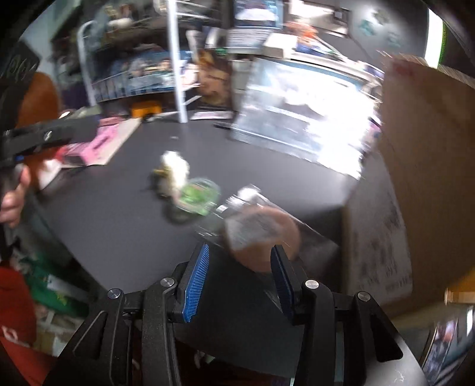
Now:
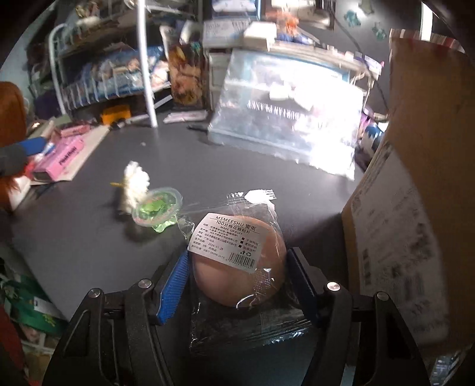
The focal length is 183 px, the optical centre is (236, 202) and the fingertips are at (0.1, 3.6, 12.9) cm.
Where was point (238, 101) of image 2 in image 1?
[259, 104]
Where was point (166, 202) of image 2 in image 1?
[205, 190]
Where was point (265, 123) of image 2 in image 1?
[282, 125]
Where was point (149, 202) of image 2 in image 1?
[190, 188]
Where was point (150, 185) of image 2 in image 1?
[190, 173]
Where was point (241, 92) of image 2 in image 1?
[261, 96]
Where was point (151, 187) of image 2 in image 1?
[191, 176]
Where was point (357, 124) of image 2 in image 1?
[367, 130]
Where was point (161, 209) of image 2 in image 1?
[201, 196]
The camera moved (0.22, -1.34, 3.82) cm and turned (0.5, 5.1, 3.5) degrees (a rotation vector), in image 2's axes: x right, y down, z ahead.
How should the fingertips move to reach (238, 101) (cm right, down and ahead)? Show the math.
In image 1: (259, 104)
Lens distortion: too large to triangulate
Depth ≈ 24.7 cm
Right of the camera ≈ 0.2 cm
Down from the camera ≈ -15.3 cm
Offset = (right, down, depth) − fingertips = (0.2, -15.3, 24.7) − (0.1, 3.6, 12.9) = (0.1, -18.9, 11.8) cm
If I closed now, would that point be between the fingertips? no
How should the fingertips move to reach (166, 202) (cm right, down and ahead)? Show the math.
In image 1: (205, 190)
Lens distortion: too large to triangulate
Depth ≈ 15.5 cm
Right of the camera ≈ -6.2 cm
Down from the camera ≈ 0.0 cm
Offset = (right, down, depth) − fingertips = (-6.2, 0.0, 15.5) − (0.1, 3.6, 12.9) = (-6.3, -3.6, 2.6) cm
If I closed now, would that point be between the fingertips? no
